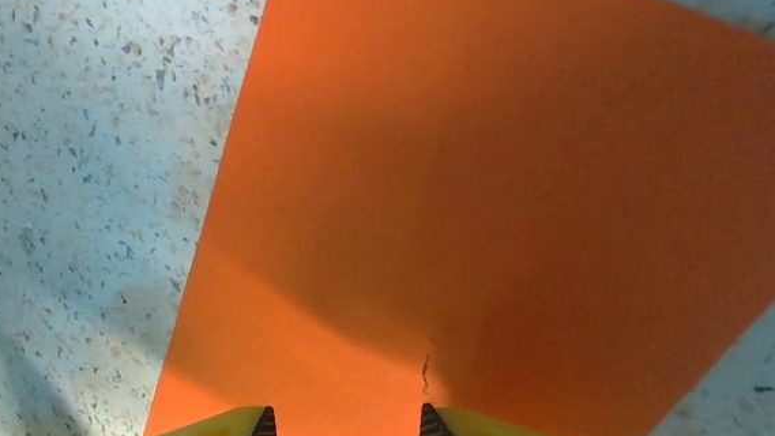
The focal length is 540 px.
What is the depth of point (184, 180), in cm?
12.3
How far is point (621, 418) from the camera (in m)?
0.088
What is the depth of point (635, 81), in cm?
7.5
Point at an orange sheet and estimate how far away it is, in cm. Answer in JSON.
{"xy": [497, 175], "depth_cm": 8.8}
